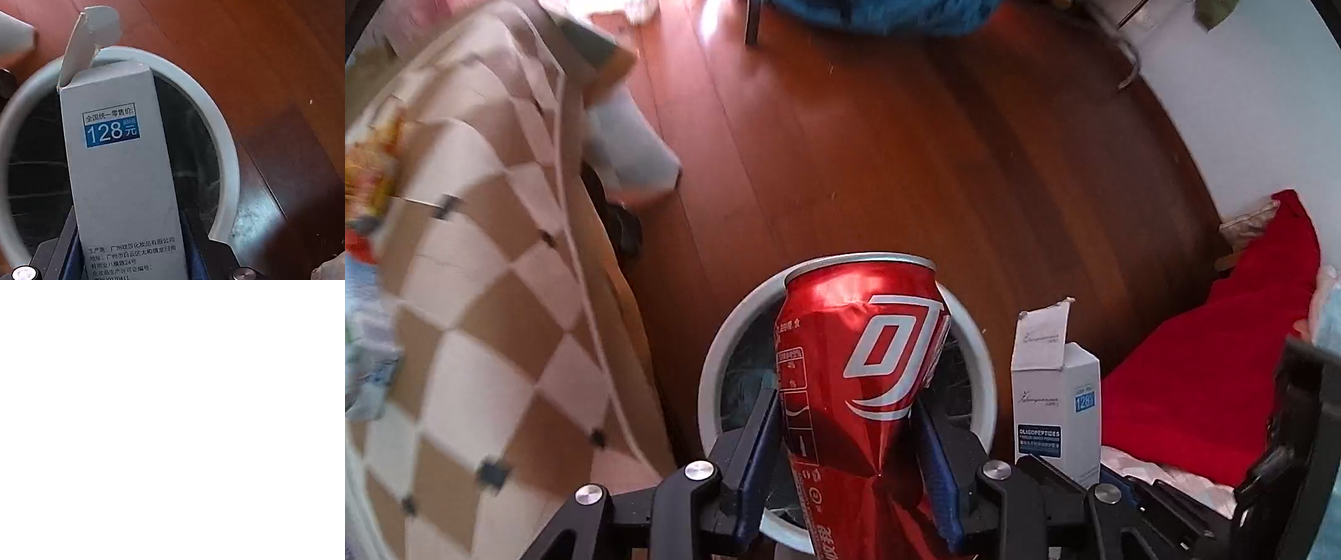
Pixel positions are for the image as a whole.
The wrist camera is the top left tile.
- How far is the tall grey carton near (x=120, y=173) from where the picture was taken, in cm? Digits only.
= 9.9
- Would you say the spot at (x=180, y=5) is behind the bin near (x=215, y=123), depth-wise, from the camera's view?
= Yes
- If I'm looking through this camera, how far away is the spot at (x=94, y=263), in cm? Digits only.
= 9.6
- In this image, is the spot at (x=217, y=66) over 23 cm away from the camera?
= Yes
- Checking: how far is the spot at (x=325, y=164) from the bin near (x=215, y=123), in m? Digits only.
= 0.334
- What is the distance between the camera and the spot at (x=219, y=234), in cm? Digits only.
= 23.3
